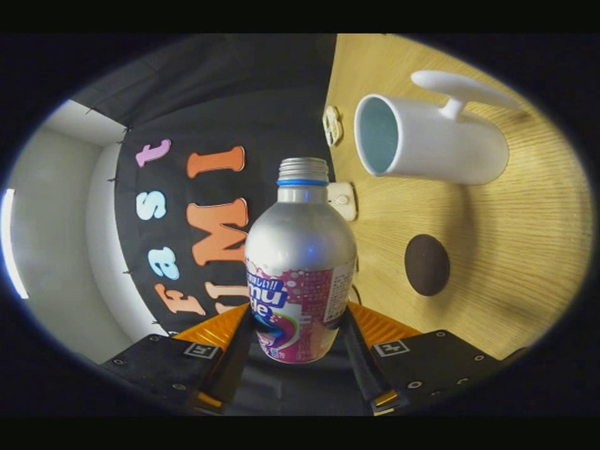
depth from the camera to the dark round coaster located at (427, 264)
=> 19.8 centimeters
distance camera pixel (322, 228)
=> 10.0 centimeters
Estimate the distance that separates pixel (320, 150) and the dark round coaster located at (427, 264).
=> 75.1 centimeters
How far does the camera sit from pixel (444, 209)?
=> 16.5 centimeters
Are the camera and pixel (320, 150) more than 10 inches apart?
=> yep
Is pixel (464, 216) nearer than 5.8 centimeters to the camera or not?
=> nope
